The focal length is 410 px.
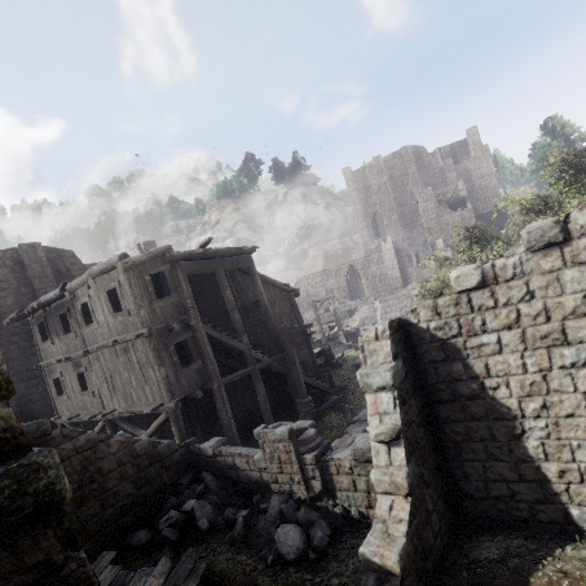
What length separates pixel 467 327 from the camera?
28.2 ft

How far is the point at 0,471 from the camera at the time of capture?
2945 mm

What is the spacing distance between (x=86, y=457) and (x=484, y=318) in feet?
37.8

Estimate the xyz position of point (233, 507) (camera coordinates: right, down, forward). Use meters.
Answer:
(-1.87, 6.80, 12.51)

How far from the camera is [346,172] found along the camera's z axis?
66296 mm

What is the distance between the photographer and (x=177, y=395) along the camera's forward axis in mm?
15500

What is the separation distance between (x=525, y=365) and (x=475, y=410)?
1.47m

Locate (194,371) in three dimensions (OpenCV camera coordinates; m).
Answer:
(-3.95, 3.24, 16.50)

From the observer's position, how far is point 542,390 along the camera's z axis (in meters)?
7.97

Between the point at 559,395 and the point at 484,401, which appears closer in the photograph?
the point at 559,395

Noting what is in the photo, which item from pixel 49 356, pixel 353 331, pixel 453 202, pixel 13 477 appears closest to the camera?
pixel 13 477

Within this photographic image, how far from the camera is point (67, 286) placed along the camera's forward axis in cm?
1807

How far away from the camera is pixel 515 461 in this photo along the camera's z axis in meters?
8.45

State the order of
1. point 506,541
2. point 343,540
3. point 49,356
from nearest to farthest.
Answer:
point 506,541, point 343,540, point 49,356

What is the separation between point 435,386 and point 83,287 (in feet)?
48.0

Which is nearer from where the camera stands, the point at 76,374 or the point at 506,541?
the point at 506,541

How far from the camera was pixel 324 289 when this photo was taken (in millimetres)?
48457

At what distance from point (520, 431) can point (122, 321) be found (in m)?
13.9

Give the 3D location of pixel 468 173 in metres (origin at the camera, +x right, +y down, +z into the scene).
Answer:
(25.51, -16.91, 61.30)

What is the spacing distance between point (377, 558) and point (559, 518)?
13.9 feet

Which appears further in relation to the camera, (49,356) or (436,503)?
(49,356)

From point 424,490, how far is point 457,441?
1486 mm

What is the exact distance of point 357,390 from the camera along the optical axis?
22.8 meters
